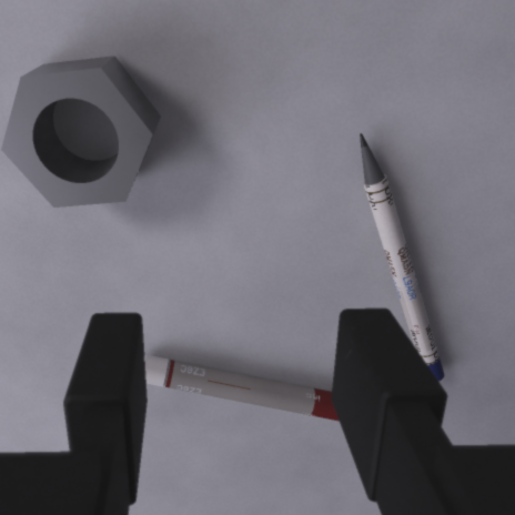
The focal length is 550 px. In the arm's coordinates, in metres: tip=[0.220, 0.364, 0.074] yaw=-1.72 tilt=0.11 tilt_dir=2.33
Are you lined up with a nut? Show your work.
Nut: pixel (49, 152)
Going straight down, the gripper lands at: (236, 174)
Error right in the image ≈ -0.056 m
Error up in the image ≈ 0.012 m
Image right, in the arm's axes = (cos(yaw), sin(yaw)) = (cos(-1.72), sin(-1.72)) = (-0.149, -0.989)
Image up, in the arm's axes = (-sin(yaw), cos(yaw)) = (0.989, -0.149)
Move = error right × image right + error up × image up = -0.056 × (-0.149, -0.989) + 0.012 × (0.989, -0.149) = (0.020, 0.054) m
Goal = tip + move = (0.220, 0.364) + (0.020, 0.054) = (0.240, 0.418) m
Distance to move = √(0.020² + 0.054²) = 0.058 m
Lined up (within 0.02 m)? 0.058 ≥ 0.02, so no
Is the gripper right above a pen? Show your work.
Pen: pixel (399, 259)
Going straight down, the gripper lands at: (236, 174)
Error right in the image ≈ 0.054 m
Error up in the image ≈ -0.026 m
Image right, in the arm's axes = (cos(yaw), sin(yaw)) = (cos(-1.72), sin(-1.72)) = (-0.149, -0.989)
Image up, in the arm's axes = (-sin(yaw), cos(yaw)) = (0.989, -0.149)
Move = error right × image right + error up × image up = 0.054 × (-0.149, -0.989) + (-0.026) × (0.989, -0.149) = (-0.034, -0.050) m
Goal = tip + move = (0.220, 0.364) + (-0.034, -0.050) = (0.186, 0.314) m
Distance to move = √((-0.034)² + (-0.050)²) = 0.060 m
Lined up (within 0.02 m)? 0.060 ≥ 0.02, so no
